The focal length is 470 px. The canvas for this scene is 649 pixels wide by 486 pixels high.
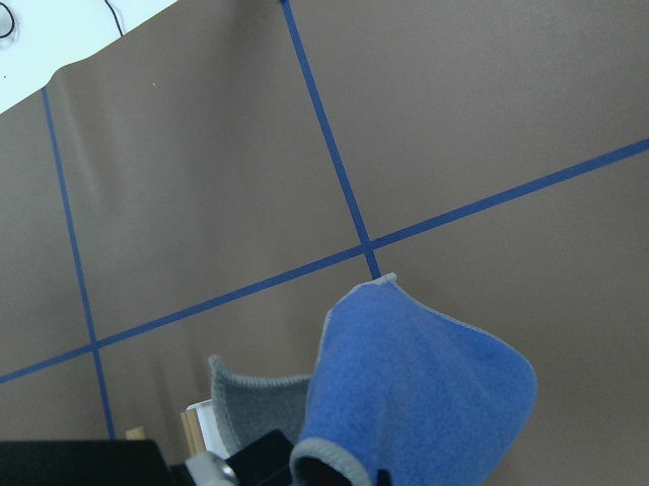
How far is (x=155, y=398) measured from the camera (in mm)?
591

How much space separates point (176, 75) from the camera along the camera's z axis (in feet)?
2.041

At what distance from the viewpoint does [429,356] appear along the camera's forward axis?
0.227 meters

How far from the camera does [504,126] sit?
467mm

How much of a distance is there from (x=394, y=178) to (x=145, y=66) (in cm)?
39.1

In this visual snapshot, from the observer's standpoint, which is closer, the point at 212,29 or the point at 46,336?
the point at 212,29

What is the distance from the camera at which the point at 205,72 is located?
606 millimetres

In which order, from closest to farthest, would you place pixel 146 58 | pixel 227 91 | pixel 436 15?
1. pixel 436 15
2. pixel 227 91
3. pixel 146 58

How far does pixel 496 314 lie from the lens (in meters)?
0.455

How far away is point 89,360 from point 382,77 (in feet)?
1.732

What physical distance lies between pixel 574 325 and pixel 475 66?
27.3cm

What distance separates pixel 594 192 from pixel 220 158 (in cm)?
41.4

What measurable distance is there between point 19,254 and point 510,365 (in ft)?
2.335

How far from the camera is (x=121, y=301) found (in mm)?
625

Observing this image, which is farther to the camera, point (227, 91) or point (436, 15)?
point (227, 91)

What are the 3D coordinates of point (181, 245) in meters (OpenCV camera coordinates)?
(-0.184, 0.005, 0.597)

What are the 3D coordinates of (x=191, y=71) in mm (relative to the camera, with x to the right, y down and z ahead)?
(-176, -223, 614)

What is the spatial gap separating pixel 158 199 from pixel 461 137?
38.7 centimetres

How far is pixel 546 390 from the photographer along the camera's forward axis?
434mm

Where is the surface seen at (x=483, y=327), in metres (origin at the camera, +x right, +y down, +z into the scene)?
(0.154, 0.084, 0.458)

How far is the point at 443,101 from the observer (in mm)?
491

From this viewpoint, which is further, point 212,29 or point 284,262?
point 212,29

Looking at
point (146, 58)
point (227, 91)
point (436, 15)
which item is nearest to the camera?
point (436, 15)
